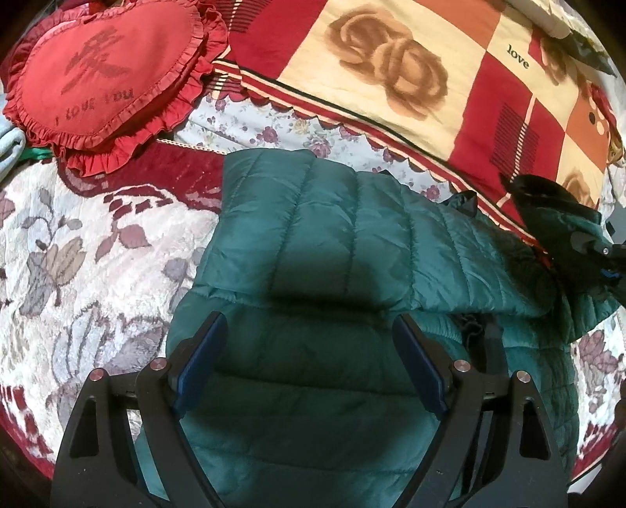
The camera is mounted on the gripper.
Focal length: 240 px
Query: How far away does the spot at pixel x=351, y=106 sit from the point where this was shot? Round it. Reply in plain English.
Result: In camera coordinates, the spot at pixel x=351, y=106 has a depth of 11in.
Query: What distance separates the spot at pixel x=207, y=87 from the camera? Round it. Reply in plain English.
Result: Relative to the camera, the spot at pixel x=207, y=87 sits at a depth of 11in.
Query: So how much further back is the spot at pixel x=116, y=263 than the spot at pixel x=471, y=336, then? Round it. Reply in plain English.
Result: With the spot at pixel x=471, y=336 set to zero depth, the spot at pixel x=116, y=263 sits at 1in.
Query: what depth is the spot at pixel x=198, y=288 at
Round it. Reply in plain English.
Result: Looking through the camera, the spot at pixel x=198, y=288 is about 5in away.
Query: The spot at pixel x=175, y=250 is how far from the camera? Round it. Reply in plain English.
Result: The image puts the spot at pixel x=175, y=250 at a depth of 7in.
